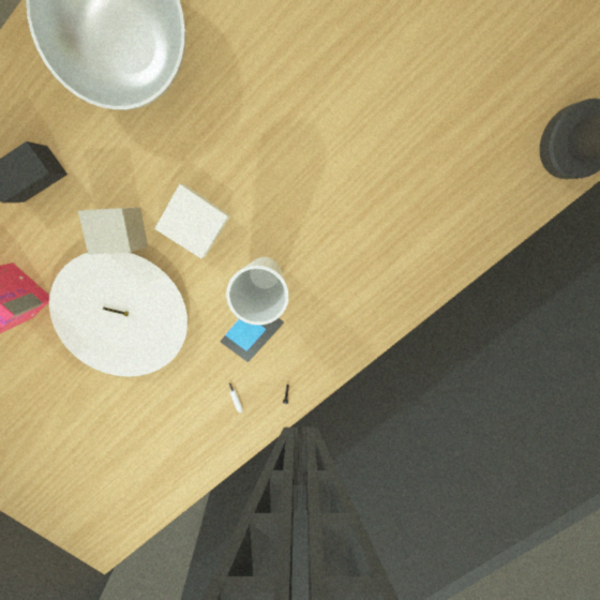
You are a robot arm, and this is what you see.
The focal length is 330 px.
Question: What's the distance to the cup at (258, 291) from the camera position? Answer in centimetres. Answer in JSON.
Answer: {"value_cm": 45.2}

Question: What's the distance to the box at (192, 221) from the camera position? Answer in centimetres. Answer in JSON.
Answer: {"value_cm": 41.8}

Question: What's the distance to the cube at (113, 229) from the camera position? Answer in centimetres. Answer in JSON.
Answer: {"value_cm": 39.3}

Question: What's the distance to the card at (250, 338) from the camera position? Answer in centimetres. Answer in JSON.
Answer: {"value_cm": 49.3}

